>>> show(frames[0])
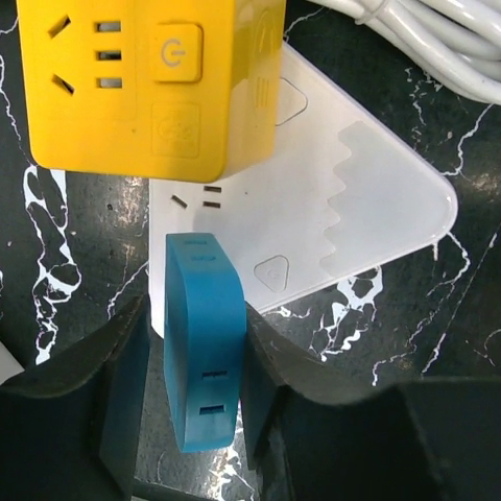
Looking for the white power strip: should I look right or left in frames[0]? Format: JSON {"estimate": "right"}
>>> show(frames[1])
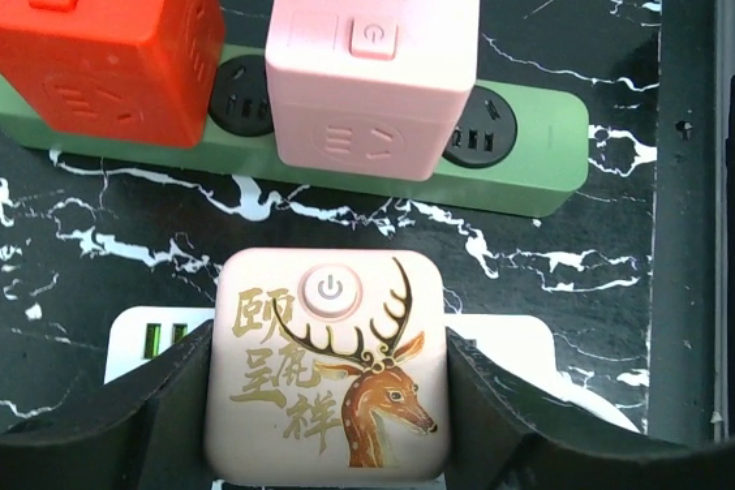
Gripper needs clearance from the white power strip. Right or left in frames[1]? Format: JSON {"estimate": "right"}
